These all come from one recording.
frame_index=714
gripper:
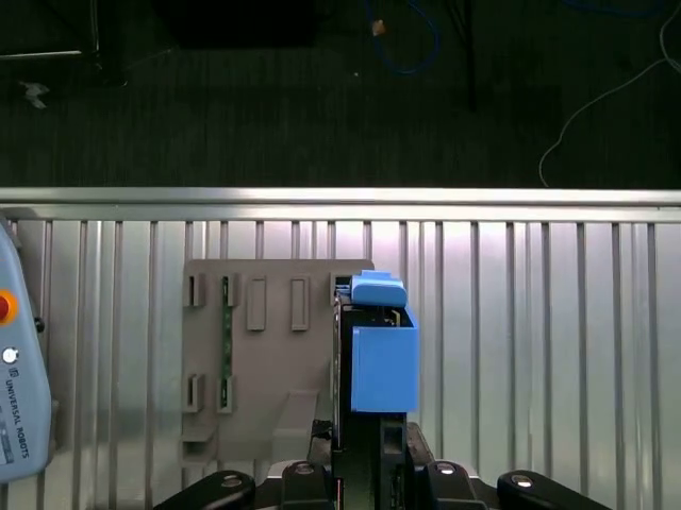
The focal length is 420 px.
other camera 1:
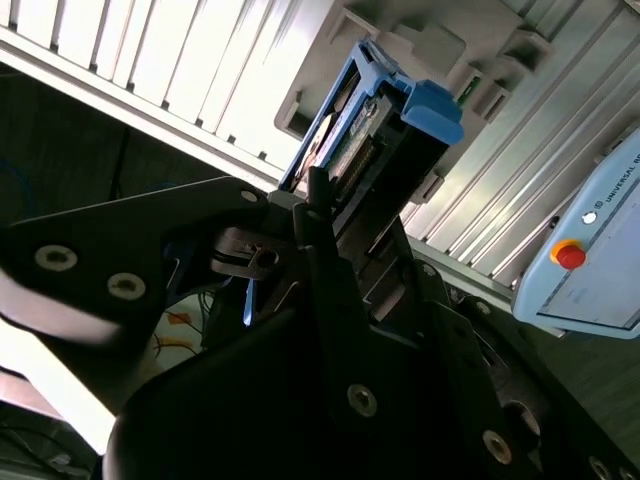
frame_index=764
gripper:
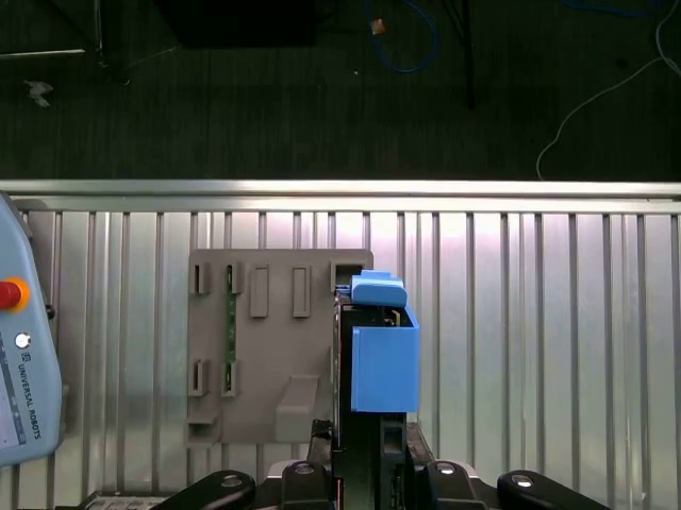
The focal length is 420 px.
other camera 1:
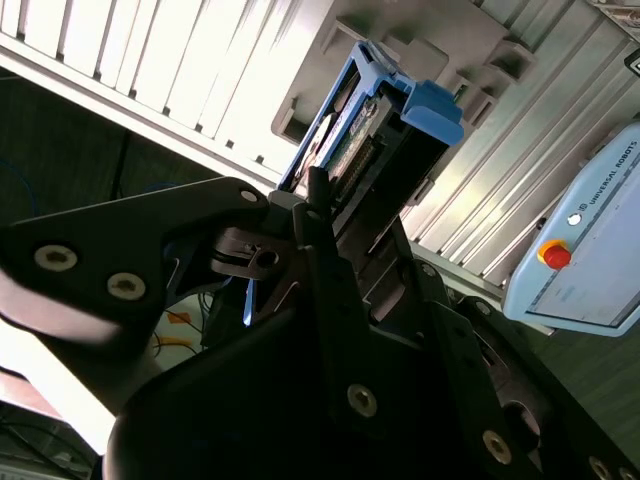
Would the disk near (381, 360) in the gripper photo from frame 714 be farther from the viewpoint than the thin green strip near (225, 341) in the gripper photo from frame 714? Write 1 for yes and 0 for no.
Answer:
0
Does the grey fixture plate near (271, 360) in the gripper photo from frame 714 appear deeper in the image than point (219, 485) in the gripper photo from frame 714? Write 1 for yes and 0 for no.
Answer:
1
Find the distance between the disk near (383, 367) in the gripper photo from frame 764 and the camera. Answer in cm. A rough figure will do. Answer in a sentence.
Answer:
The disk near (383, 367) in the gripper photo from frame 764 sits about 12 cm away.
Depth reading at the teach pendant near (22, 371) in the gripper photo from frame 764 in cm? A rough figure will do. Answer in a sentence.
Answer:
I'd estimate 44 cm.
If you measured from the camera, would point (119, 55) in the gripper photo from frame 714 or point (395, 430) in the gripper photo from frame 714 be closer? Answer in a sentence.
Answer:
Point (395, 430) in the gripper photo from frame 714 is in front.
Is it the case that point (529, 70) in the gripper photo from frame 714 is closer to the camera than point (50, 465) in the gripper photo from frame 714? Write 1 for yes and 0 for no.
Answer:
0
